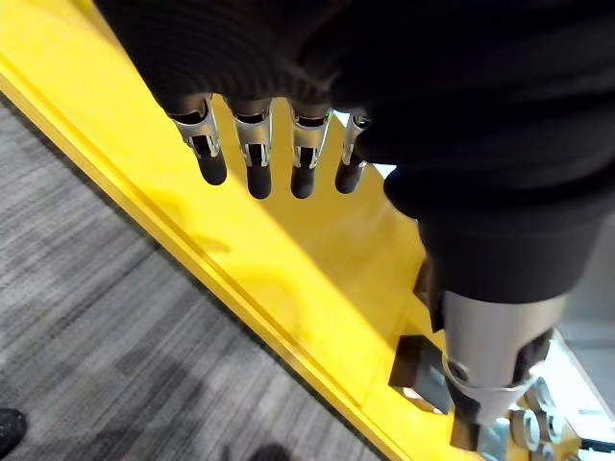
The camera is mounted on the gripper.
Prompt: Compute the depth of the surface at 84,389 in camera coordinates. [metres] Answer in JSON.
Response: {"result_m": 0.438}

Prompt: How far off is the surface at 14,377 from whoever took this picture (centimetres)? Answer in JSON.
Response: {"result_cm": 39.9}

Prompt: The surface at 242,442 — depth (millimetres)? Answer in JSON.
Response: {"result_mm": 541}

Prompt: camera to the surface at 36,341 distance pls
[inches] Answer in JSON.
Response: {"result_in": 16.6}

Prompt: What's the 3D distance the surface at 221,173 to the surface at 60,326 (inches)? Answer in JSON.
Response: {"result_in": 18.5}

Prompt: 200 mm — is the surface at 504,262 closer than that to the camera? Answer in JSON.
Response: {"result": true}

